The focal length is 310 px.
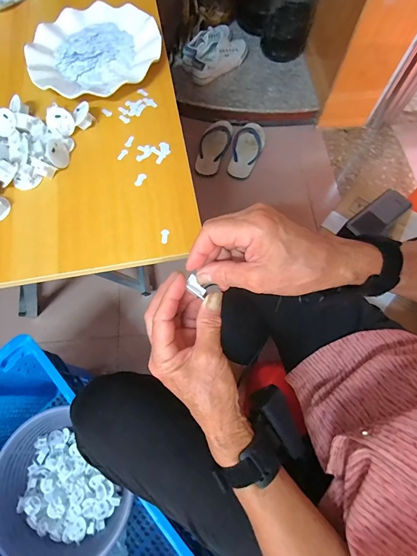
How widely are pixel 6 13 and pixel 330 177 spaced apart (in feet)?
3.064

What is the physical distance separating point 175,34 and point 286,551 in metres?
1.469

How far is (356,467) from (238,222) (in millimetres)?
264

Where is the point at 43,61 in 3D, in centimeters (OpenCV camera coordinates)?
(-23.2, -30.3, 41.4)

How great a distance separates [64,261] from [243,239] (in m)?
0.199

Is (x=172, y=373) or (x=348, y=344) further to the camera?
(x=348, y=344)

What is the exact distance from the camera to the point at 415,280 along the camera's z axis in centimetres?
29.5

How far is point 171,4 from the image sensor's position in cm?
106.2

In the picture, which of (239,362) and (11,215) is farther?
(239,362)

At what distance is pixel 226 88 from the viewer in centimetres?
114.5

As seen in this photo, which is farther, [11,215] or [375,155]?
[375,155]

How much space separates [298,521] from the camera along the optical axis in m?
0.277

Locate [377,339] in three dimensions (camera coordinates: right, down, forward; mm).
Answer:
(232, 86, 449)

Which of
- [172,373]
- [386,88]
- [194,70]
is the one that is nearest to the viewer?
[172,373]

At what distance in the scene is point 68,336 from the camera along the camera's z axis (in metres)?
0.851

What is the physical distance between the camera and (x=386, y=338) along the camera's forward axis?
45.2 cm

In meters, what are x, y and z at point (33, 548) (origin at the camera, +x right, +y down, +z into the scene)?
(-0.349, 0.537, 0.596)

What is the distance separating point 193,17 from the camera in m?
1.206

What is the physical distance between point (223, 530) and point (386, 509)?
0.557 ft

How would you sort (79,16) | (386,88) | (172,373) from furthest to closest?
1. (386,88)
2. (79,16)
3. (172,373)

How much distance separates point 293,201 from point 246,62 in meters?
0.585

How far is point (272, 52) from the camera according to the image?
115.7 centimetres

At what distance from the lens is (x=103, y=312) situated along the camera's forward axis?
90.5cm
